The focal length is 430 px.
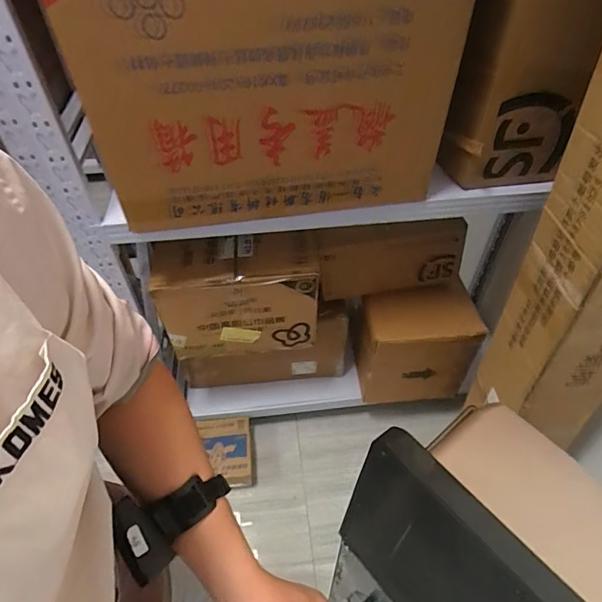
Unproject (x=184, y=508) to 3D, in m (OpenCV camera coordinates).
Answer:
(-0.107, 0.189, 0.396)

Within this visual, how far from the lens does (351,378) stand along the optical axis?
1.535 m

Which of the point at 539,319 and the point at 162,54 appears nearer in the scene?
the point at 162,54

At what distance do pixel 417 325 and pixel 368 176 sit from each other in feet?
1.737

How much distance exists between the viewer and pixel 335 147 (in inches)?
29.75

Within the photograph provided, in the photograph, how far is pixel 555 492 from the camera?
38.5 centimetres

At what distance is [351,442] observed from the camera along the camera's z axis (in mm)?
1533

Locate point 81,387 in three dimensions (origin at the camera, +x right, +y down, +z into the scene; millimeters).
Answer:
(-126, 50, 250)

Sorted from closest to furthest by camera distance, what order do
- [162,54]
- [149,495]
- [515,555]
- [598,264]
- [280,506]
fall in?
[515,555] → [149,495] → [162,54] → [598,264] → [280,506]

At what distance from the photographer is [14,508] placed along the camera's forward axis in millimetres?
203

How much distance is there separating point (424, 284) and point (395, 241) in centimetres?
20.8

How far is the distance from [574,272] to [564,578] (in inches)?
21.04

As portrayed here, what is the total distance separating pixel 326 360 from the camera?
1438 millimetres

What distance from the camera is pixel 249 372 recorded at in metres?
1.480

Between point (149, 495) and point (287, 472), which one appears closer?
point (149, 495)

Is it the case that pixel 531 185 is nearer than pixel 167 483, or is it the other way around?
pixel 167 483

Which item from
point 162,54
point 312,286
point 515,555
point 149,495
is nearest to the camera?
point 515,555

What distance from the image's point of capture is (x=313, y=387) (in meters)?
1.508

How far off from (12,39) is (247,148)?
36.2 cm

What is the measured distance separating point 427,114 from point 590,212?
0.310 metres

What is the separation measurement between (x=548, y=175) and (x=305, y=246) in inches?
21.83

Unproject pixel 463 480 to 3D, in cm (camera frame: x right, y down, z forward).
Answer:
(15.1, 16.7, 40.2)

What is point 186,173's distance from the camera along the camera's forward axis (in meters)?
0.751
